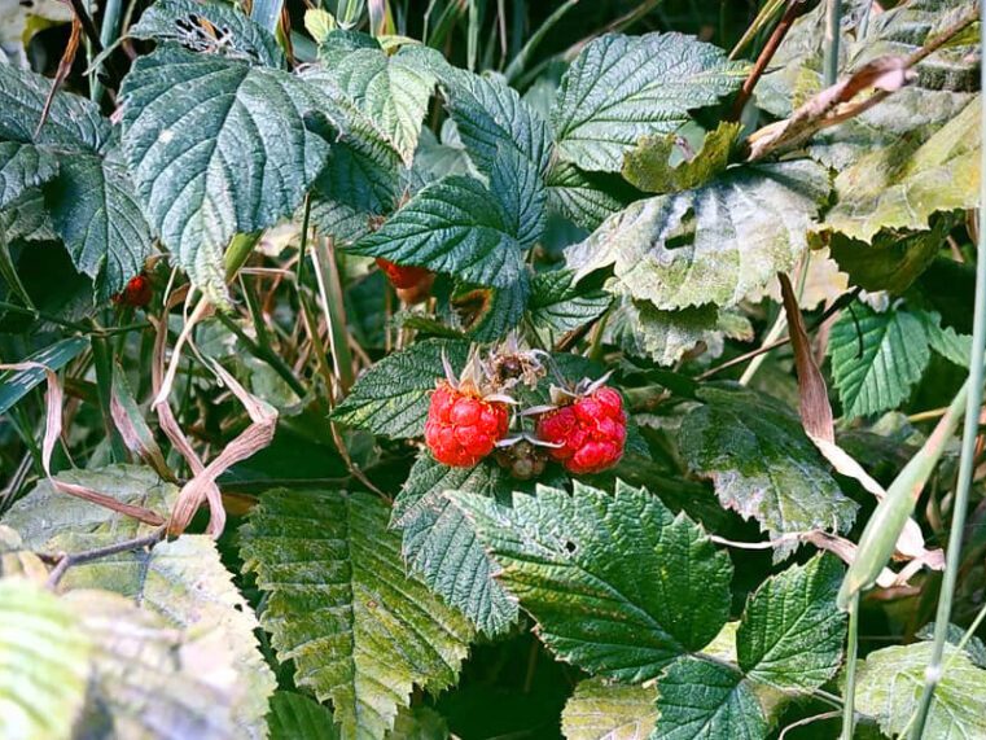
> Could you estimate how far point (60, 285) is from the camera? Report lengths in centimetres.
34.2 cm
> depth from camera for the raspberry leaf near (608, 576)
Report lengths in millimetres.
270 mm
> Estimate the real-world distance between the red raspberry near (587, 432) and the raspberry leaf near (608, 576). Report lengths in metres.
0.030 m
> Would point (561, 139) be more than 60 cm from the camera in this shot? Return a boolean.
False
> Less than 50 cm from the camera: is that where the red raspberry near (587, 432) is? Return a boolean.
True
